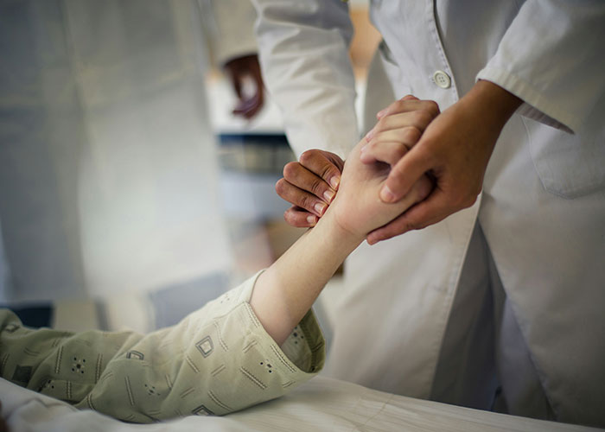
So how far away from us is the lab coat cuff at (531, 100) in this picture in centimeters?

71.2

